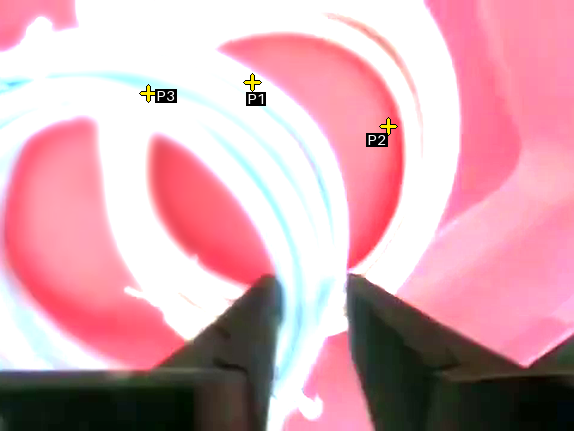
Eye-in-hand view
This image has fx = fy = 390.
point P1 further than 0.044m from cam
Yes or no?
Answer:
yes
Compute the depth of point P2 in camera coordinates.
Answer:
0.156m
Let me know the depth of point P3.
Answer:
0.099m
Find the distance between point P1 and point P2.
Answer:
0.073m
